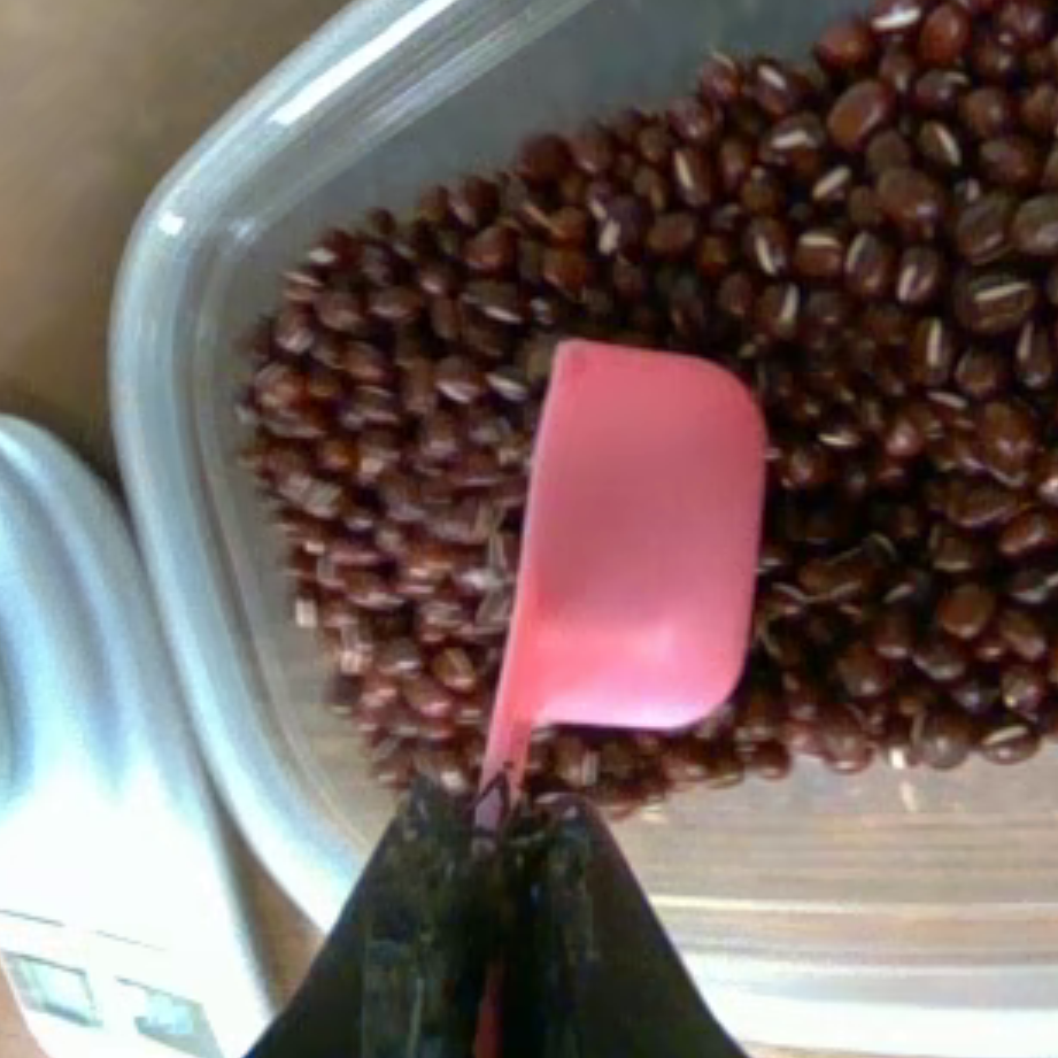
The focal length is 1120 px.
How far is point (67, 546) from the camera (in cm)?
30.4
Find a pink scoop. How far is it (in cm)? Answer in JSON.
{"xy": [649, 460], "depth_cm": 11.4}
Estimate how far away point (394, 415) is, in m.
0.165
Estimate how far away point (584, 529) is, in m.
0.110
